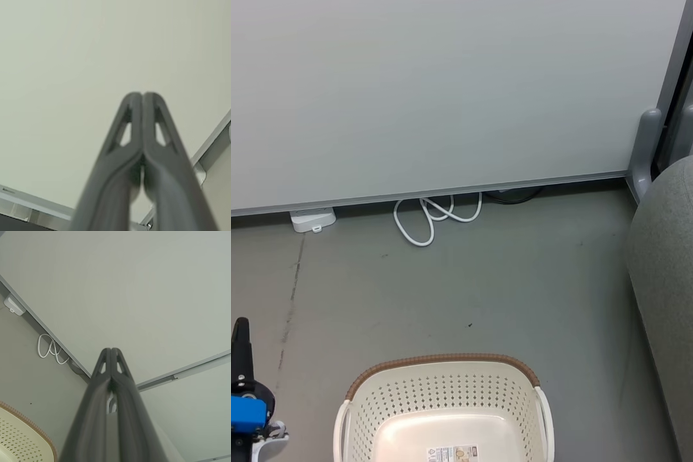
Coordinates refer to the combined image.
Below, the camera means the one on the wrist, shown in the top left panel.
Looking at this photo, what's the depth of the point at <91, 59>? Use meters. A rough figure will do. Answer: 0.77
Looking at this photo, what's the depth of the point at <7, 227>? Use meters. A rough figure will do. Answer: 2.17
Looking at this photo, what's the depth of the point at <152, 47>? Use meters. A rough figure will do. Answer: 0.74
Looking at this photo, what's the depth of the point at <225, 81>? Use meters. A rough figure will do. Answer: 0.79
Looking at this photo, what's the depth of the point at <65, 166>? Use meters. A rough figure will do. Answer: 0.96
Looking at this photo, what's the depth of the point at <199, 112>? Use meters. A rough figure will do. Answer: 0.84
